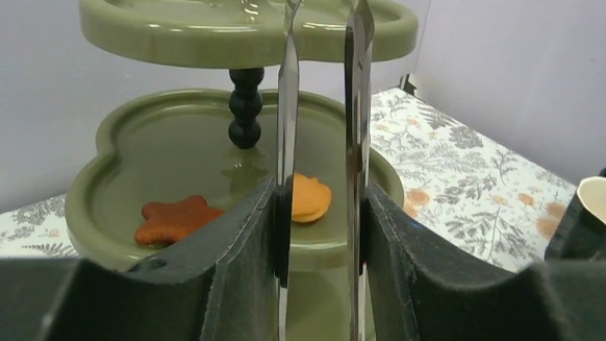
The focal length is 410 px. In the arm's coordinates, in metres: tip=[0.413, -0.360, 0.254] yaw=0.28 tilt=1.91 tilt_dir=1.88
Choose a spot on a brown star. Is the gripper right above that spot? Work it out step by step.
Brown star: at (170, 222)
Spot straight below the gripper: below the picture
Offset right in the picture ≈ -0.076 m
Offset up in the picture ≈ 0.045 m
Picture right, in the arm's axes = (cos(yaw), sin(yaw)) = (cos(0.28), sin(0.28)) = (0.961, 0.276)
Picture up, in the arm's axes = (-sin(yaw), cos(yaw)) = (-0.276, 0.961)
Move = offset right × picture right + offset up × picture up = -0.076 × (0.961, 0.276) + 0.045 × (-0.276, 0.961) = (-0.085, 0.022) m
Target = tip + move = (0.413, -0.360) + (-0.085, 0.022) = (0.328, -0.338) m
Length of the move = √((-0.085)² + 0.022²) = 0.088 m
Lined up (within 0.02 m)? 0.088 ≥ 0.02, so no
